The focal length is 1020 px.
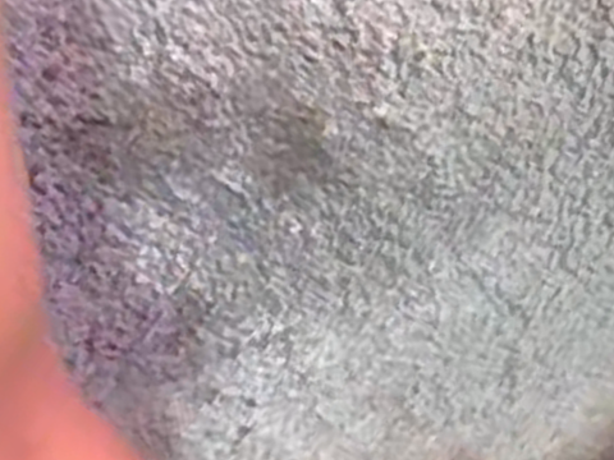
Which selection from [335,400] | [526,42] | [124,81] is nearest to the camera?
[124,81]

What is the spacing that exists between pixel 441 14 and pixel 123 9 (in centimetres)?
27.7

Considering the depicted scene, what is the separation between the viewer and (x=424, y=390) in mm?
1130

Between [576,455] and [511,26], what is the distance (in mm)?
594

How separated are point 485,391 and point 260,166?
0.422 meters

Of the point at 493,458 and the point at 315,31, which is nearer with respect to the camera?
the point at 315,31

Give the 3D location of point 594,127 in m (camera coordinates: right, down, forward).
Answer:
(0.296, -0.107, 1.030)

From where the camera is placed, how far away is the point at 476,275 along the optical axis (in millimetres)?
1071

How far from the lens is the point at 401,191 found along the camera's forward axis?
0.988 metres

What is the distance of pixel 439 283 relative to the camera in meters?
1.060

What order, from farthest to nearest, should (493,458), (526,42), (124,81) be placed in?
(493,458) > (526,42) > (124,81)

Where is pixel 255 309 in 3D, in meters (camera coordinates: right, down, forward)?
(-0.048, 0.077, 1.001)

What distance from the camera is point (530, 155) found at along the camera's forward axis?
3.343ft

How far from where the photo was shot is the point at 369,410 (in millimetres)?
1116

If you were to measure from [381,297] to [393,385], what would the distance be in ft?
0.398

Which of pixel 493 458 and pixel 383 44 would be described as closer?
pixel 383 44

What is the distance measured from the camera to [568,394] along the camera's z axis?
1.208m

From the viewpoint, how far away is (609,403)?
124.6cm

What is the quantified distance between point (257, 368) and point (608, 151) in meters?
0.428

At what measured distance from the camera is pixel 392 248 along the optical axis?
40.10 inches

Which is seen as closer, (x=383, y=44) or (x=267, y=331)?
(x=383, y=44)

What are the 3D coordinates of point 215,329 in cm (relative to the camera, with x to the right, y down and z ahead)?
(-8.5, 9.4, 99.6)

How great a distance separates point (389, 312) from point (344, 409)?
125mm
